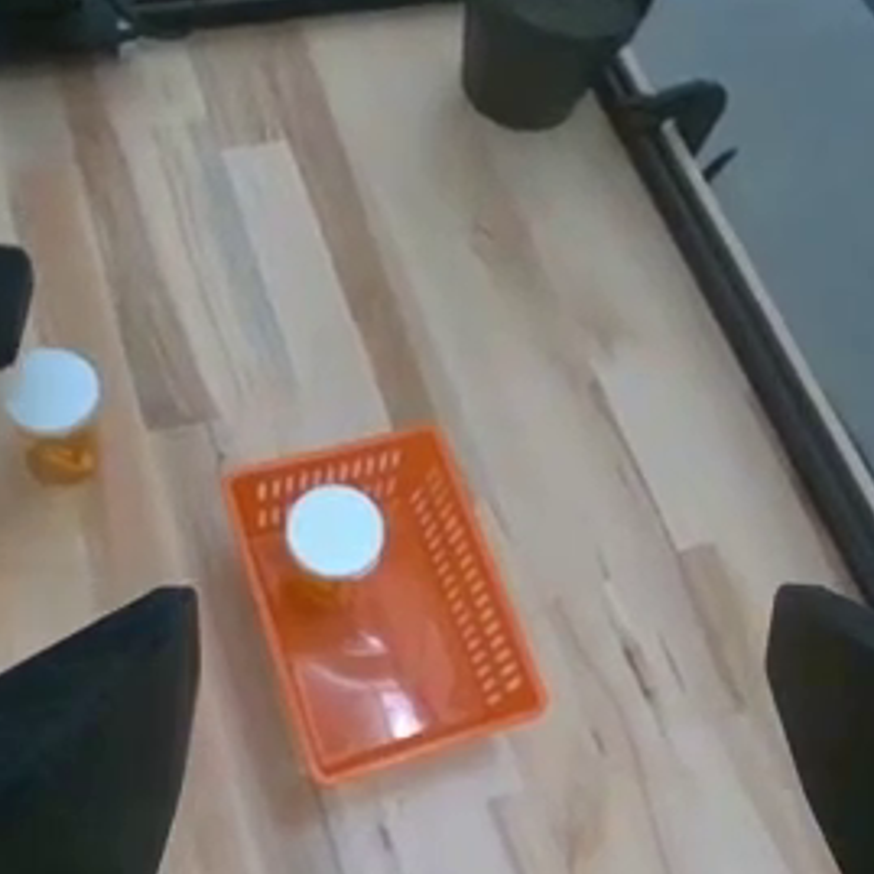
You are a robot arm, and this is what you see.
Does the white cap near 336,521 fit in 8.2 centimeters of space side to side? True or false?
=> True.
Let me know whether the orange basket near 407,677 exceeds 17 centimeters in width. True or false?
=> False.
